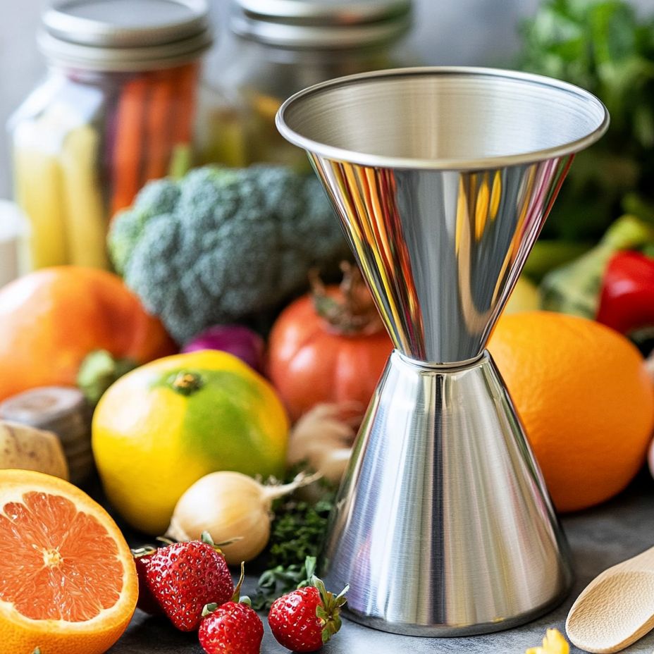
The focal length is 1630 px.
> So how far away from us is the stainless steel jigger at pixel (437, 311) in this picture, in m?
around 0.503m
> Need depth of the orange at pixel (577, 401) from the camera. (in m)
around 0.580m
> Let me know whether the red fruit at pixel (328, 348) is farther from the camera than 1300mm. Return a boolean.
false
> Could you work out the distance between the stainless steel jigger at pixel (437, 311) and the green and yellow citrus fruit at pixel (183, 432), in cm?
around 11.6cm
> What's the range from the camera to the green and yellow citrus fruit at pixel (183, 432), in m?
around 0.566m
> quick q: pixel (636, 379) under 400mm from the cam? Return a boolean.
false
